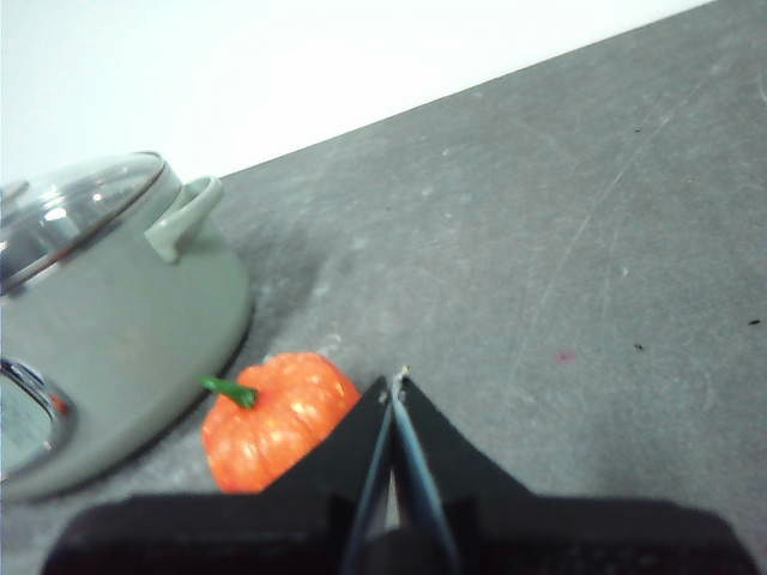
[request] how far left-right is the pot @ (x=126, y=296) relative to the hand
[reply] 15.5cm left.
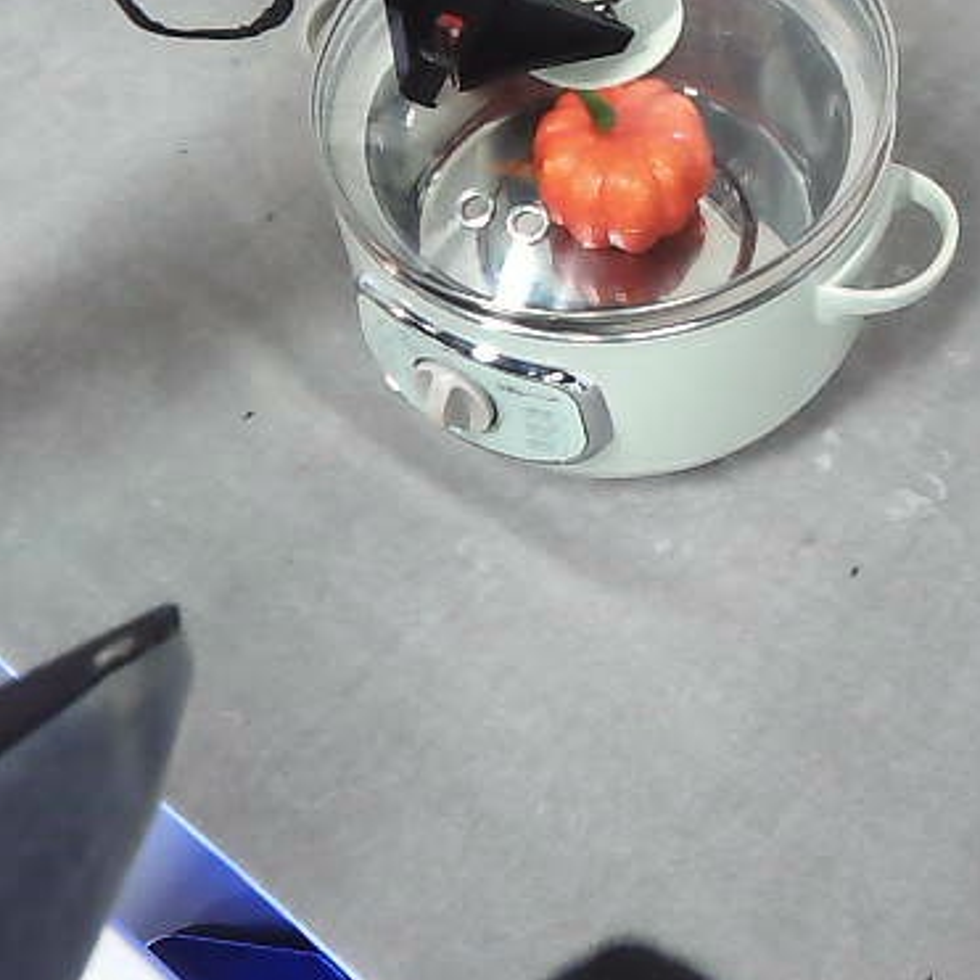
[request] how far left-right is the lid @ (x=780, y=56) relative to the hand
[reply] 7.7cm right.
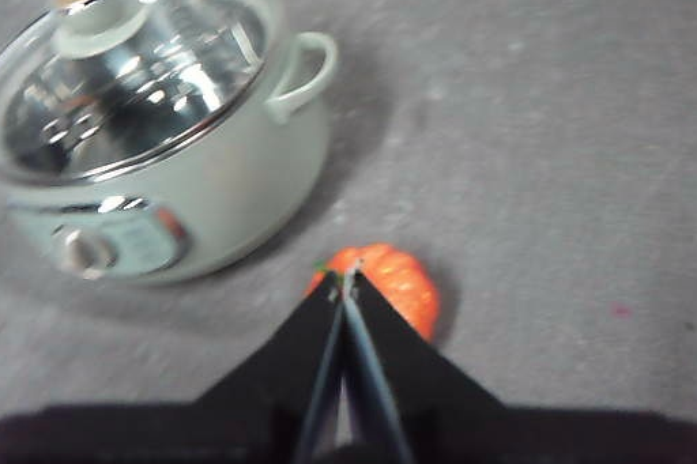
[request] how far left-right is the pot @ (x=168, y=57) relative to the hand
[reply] 14.4cm left.
